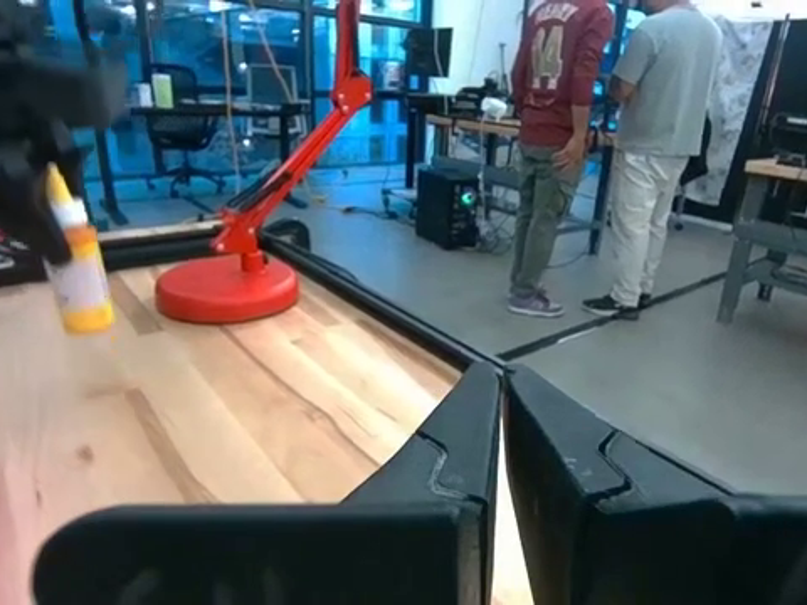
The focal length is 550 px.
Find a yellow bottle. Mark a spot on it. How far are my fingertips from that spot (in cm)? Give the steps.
Where the fingertips would meet: pixel (511, 397), depth ≈ 10.9 cm
Yellow bottle: pixel (78, 278), depth ≈ 38.9 cm
Forward = object depth - fingertip depth = 38.9 - 10.9 = 28.0 cm
Right of the fingertips ≈ -28.3 cm
Down from the fingertips ≈ -3.7 cm
Total distance = √(forward² + right² + down²) = √(28.0² + (-28.3)² + (-3.7)²) = 40.0 cm
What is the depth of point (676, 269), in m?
3.25
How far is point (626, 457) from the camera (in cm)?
6.8
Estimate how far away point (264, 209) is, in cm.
60.1
